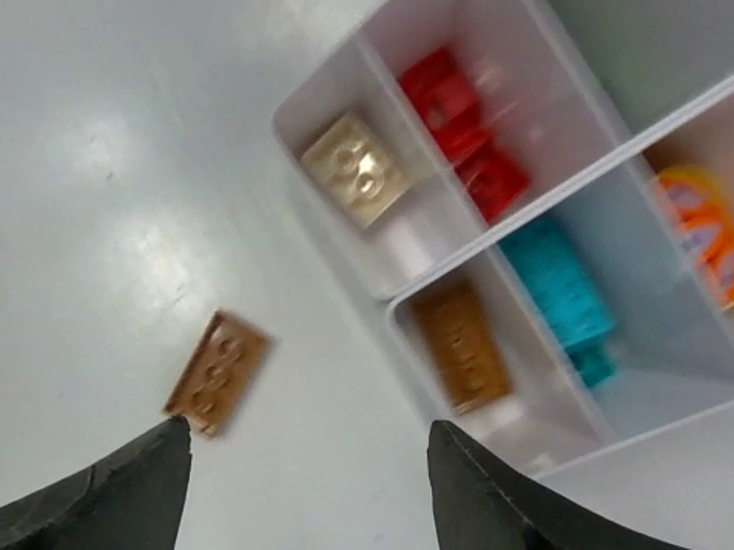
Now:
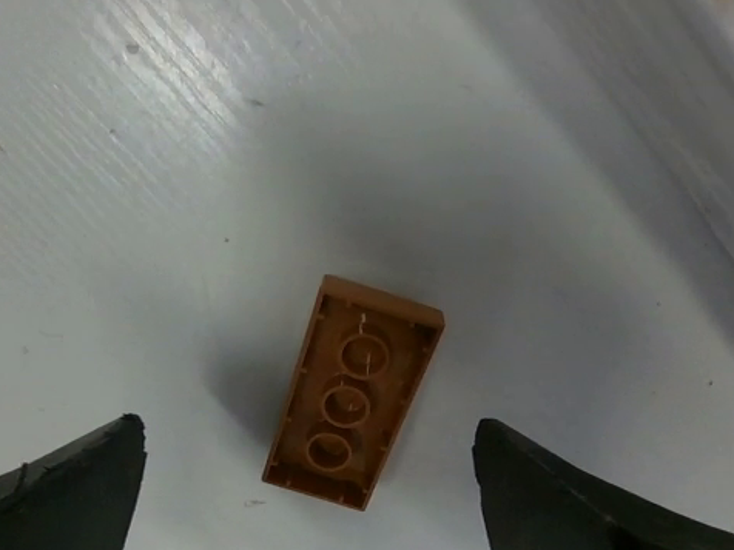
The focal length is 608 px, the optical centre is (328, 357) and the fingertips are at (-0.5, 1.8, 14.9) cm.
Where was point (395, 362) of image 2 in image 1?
[246, 356]
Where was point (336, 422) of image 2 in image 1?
[210, 383]
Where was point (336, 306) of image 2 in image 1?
[222, 322]
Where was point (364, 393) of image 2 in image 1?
[226, 369]
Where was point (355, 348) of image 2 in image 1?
[226, 344]
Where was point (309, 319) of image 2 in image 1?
[206, 326]
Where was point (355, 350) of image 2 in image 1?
[226, 345]
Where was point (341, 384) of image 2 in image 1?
[216, 362]
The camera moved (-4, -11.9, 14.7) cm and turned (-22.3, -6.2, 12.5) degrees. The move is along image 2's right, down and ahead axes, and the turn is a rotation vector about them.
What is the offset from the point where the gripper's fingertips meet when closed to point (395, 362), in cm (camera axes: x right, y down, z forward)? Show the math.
Same point in image 1: (246, 356)
Lens distortion: small
Corrected for the turn = (246, 356) rotated by (22.3, 6.2, -12.5) degrees = (284, 122)
Shift in y = 122 - 362 = -240 px
Pixels from centre = 122 - 357 = -235 px
Depth = (focal length * move down - pixels from centre * move ahead) / shift = (608 * (-11.9) - (-235) * 14.7) / (-240) = (-7235.2 - (-3454.5)) / (-240) = -3780.7 / (-240) = 15.8 cm
Right of the camera = (x - centre x) * depth / focal length = (395 - 328) * 15.8 / 608 = 1.7 cm
Down from the camera = (y - centre y) * depth / focal length = (362 - 357) * 15.8 / 608 = 0.1 cm
Offset = (right, down, depth) - fingertips = (1.7, 0.1, 15.8) - (-0.5, 1.8, 14.9) = (2.2, -1.7, 0.9) cm
Between the fingers? no
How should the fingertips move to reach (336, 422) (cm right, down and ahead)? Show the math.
Same point in image 1: (210, 383)
Lens distortion: small
Corrected for the turn = (210, 383) rotated by (22.3, 6.2, -12.5) degrees = (255, 160)
Shift in y = 160 - 422 = -262 px
Pixels from centre = 160 - 357 = -197 px
Depth = (focal length * move down - pixels from centre * move ahead) / shift = (608 * (-11.9) - (-197) * 14.7) / (-262) = (-7235.2 - (-2895.9)) / (-262) = -4339.3 / (-262) = 16.6 cm
Right of the camera = (x - centre x) * depth / focal length = (336 - 328) * 16.6 / 608 = 0.2 cm
Down from the camera = (y - centre y) * depth / focal length = (422 - 357) * 16.6 / 608 = 1.8 cm
Offset = (right, down, depth) - fingertips = (0.2, 1.8, 16.6) - (-0.5, 1.8, 14.9) = (0.7, 0.0, 1.7) cm
Between the fingers? maybe
